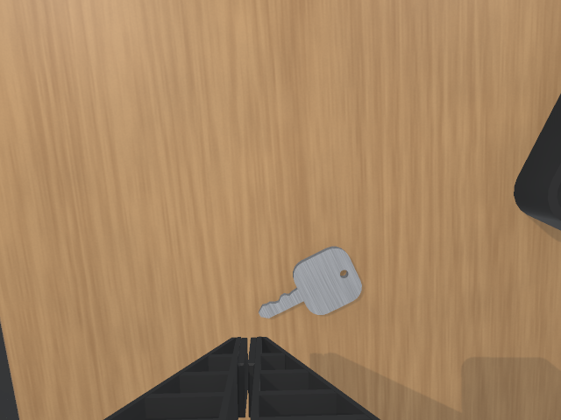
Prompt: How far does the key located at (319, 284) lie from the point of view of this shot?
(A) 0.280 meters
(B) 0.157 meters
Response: (B) 0.157 meters

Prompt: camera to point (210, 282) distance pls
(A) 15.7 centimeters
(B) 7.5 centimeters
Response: (A) 15.7 centimeters

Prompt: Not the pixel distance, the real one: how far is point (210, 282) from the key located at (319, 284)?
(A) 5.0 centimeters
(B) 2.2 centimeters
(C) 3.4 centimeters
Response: (A) 5.0 centimeters

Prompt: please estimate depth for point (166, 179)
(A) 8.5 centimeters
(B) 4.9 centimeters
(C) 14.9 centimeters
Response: (C) 14.9 centimeters

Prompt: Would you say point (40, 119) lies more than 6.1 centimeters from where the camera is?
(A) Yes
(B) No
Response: (A) Yes

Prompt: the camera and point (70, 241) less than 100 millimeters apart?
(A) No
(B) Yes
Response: (A) No

